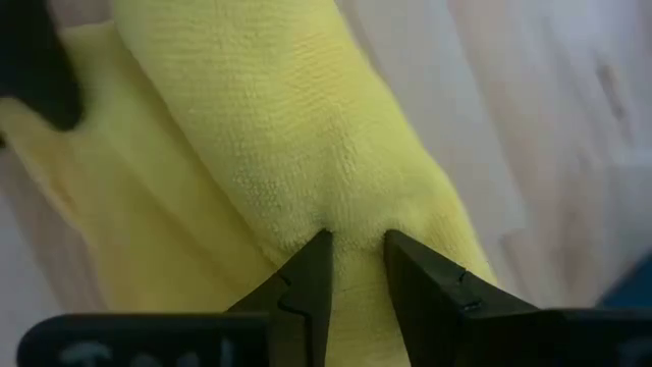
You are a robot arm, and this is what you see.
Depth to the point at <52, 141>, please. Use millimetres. 109
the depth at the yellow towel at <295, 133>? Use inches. 4.6
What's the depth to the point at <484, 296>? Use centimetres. 6.3
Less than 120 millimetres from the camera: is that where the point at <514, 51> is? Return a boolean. False
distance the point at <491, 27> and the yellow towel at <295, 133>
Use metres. 0.107
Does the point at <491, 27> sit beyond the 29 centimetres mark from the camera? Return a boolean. False
